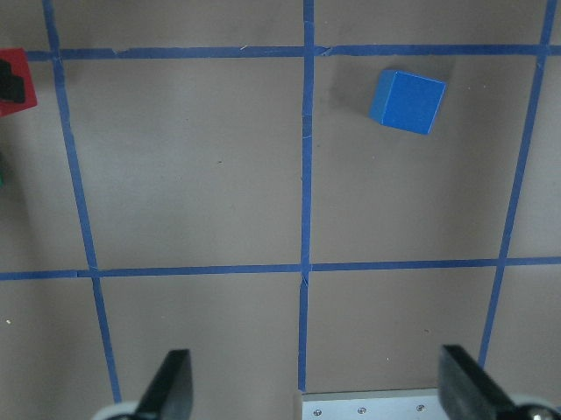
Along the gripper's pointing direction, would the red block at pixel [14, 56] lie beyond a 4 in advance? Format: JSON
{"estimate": true}
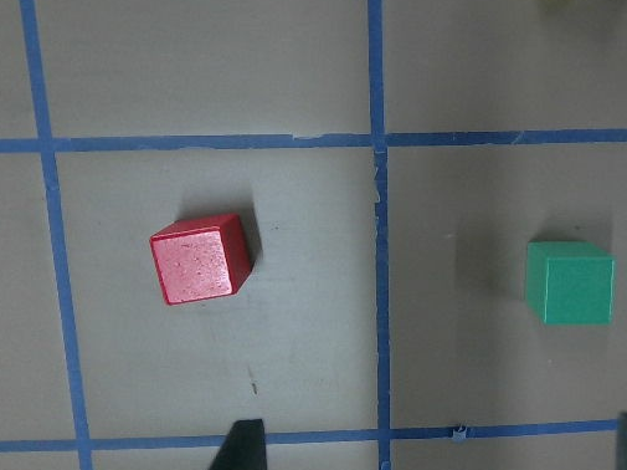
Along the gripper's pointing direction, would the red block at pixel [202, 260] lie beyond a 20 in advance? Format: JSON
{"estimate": false}
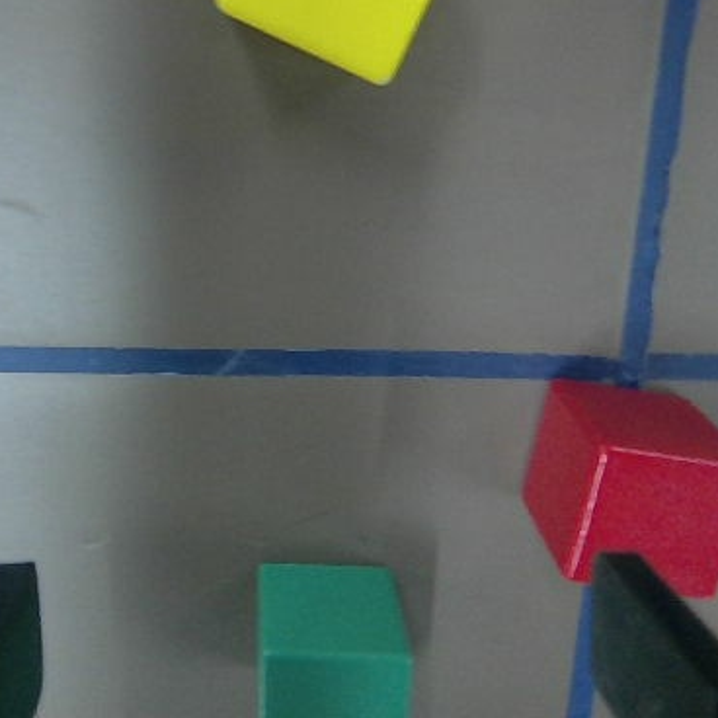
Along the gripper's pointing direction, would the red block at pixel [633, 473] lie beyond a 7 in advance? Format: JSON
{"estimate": false}
